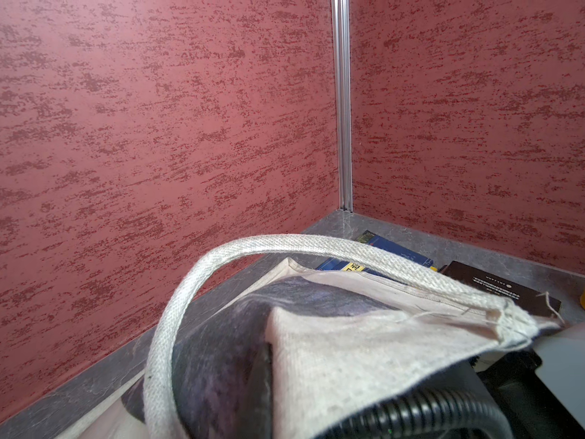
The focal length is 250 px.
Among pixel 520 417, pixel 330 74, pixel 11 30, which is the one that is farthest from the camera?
pixel 330 74

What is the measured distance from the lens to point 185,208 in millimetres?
520

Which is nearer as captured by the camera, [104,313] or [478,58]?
[104,313]

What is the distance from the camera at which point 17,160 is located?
12.77 inches

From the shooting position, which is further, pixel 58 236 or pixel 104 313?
pixel 104 313

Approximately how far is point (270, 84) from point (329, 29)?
0.887 feet

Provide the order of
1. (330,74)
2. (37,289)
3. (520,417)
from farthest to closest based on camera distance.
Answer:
1. (330,74)
2. (37,289)
3. (520,417)

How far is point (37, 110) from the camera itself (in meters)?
0.328

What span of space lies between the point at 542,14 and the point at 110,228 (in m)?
0.870

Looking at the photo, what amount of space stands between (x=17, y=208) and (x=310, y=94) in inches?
26.59

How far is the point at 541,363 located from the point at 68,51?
0.604 m

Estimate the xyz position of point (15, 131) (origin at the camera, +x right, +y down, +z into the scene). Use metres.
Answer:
(-0.392, -0.117, 0.317)

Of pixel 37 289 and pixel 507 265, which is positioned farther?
pixel 507 265

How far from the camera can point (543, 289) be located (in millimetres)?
498

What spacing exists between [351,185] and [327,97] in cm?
29.6

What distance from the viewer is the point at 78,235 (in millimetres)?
397

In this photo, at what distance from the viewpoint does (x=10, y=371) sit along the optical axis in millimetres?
377

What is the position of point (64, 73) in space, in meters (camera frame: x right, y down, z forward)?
(-0.339, -0.204, 0.338)

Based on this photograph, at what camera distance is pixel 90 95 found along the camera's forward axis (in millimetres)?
365

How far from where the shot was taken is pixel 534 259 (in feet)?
2.064

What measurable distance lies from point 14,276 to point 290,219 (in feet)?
1.961

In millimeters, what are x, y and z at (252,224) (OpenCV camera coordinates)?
(-112, 12, 661)

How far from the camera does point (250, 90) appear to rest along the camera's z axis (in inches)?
22.25
